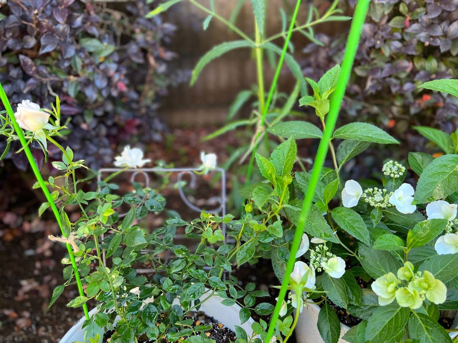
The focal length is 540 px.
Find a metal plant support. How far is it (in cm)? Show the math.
Position in the image: (180, 191)
Edges: (97, 177), (225, 202)
Apparent span = sqrt((225 - 97)^2 + (202 - 177)^2) = 130 px
Physical span ≈ 21.4 cm
Distance = focal length * physical span / apparent span = 540 * 21.4 / 130 = 88.9 cm
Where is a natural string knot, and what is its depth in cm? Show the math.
Position in the image: (66, 240)
Edges: (47, 236), (79, 248)
Apparent span = sqrt((79 - 47)^2 + (248 - 236)^2) = 34 px
Physical span ≈ 3.9 cm
Distance = focal length * physical span / apparent span = 540 * 3.9 / 34 = 61.9 cm
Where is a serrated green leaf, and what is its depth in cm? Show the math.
Position in the image: (364, 133)
Edges: (336, 130), (398, 141)
Apparent span = sqrt((398 - 336)^2 + (141 - 130)^2) = 63 px
Physical span ≈ 7.9 cm
Distance = focal length * physical span / apparent span = 540 * 7.9 / 63 = 67.7 cm
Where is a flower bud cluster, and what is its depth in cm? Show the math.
Position in the image: (409, 288)
Edges: (371, 286), (446, 289)
Apparent span = sqrt((446 - 371)^2 + (289 - 286)^2) = 75 px
Physical span ≈ 7.9 cm
Distance = focal length * physical span / apparent span = 540 * 7.9 / 75 = 56.9 cm
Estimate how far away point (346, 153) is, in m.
0.723
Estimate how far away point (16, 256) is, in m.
1.092
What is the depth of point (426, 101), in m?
0.985
